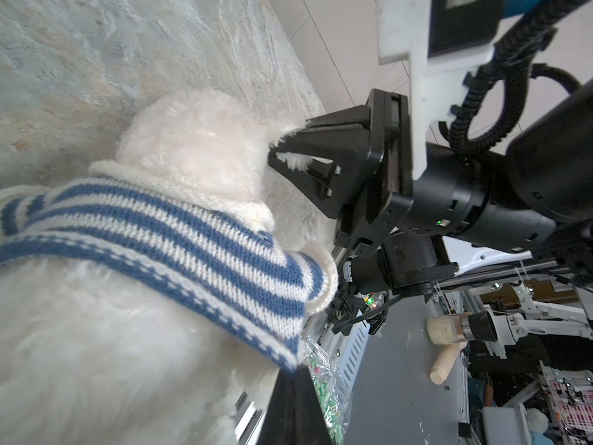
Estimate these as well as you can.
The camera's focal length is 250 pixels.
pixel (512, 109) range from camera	0.14 metres
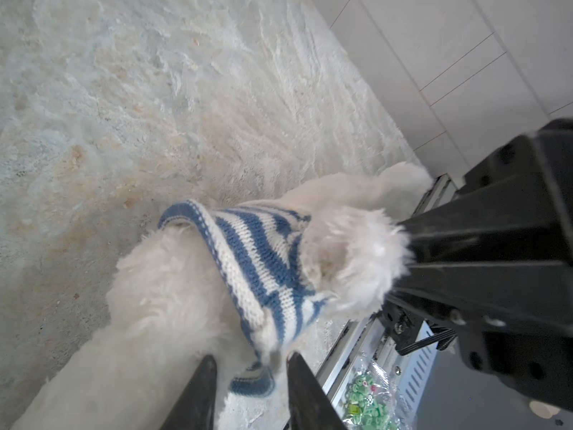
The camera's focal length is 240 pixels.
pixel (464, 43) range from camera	0.51 metres
